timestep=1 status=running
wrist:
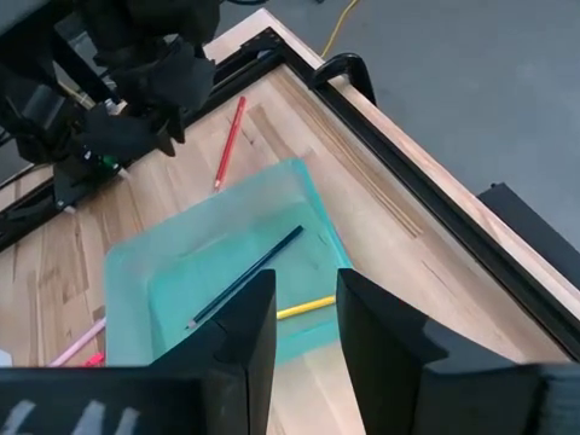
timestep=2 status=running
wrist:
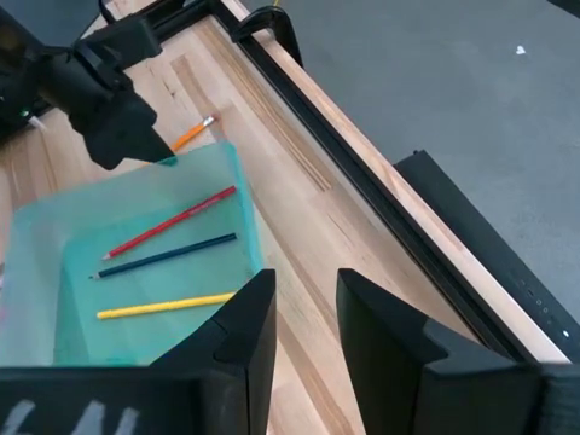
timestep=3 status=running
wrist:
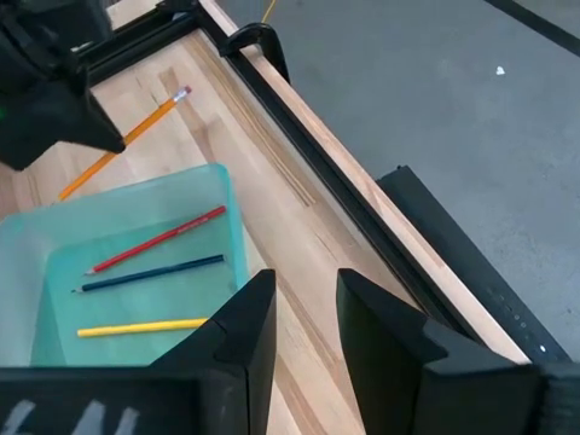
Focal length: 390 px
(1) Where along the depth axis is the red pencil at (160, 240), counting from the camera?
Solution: 17.1 in
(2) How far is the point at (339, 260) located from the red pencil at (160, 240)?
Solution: 7.9 in
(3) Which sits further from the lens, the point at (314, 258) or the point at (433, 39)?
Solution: The point at (433, 39)
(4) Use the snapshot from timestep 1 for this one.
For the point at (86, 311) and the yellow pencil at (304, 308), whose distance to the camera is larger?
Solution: The point at (86, 311)
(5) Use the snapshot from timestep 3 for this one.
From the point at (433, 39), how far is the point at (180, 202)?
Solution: 65.9 in
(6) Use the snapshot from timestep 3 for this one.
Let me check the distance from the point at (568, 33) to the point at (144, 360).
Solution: 78.3 in
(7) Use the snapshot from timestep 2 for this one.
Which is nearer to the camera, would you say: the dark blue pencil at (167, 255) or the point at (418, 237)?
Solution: The point at (418, 237)
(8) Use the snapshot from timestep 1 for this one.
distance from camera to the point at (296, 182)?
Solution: 18.4 in
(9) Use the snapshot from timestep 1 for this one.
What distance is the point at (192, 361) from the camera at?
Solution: 2.3 in
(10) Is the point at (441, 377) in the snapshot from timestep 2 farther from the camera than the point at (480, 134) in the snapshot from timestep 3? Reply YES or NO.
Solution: NO
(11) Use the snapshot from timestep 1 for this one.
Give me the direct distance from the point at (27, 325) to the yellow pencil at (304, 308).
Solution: 15.8 in
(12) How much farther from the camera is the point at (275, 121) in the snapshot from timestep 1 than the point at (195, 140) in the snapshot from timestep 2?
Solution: 3.0 in
